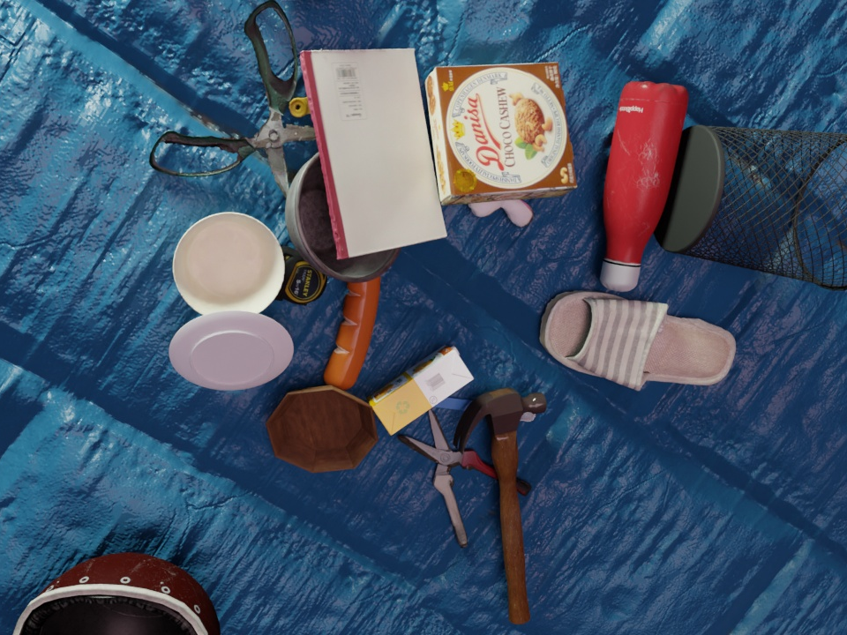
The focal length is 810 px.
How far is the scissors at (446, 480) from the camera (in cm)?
102.1
